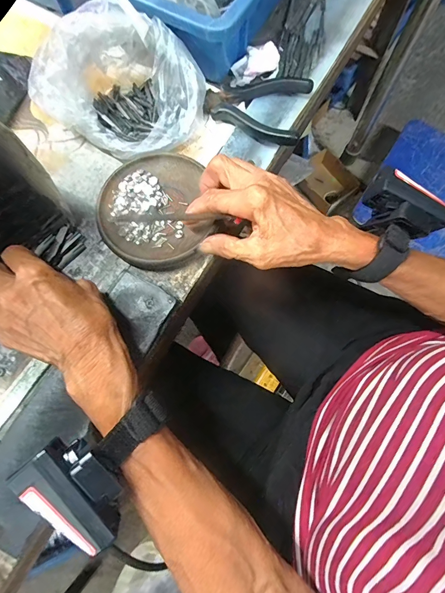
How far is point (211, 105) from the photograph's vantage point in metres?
0.34

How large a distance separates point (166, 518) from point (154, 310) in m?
0.15

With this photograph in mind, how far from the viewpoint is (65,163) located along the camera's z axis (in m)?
0.34

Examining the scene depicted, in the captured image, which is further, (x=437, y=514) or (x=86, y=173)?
(x=86, y=173)

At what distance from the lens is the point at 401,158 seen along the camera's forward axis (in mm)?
963

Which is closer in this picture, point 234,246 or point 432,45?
point 234,246

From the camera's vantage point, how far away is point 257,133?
0.33 meters

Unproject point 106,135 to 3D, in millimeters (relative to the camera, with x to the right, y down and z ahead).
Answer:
(-111, -157, 326)

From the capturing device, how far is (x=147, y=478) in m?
0.23

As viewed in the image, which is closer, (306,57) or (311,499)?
(311,499)

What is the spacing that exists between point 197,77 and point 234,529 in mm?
382

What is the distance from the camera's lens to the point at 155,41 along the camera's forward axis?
309mm

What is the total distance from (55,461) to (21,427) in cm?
8.4

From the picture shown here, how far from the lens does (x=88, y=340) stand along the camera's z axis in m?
0.24

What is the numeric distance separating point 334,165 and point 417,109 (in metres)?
0.46

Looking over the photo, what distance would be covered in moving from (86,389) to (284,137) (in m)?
0.28

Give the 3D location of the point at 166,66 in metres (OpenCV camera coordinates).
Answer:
(-0.054, -0.222, 0.319)

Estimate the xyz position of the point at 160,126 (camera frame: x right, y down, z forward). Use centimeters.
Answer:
(-6.2, -17.1, 33.4)

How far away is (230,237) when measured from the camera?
0.27 meters

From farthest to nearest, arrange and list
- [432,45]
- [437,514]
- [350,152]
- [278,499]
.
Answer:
[432,45] > [350,152] > [278,499] > [437,514]

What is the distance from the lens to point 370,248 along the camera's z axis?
267 mm

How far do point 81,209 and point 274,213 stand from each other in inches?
7.64

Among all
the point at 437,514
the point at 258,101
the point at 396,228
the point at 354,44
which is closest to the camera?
the point at 437,514
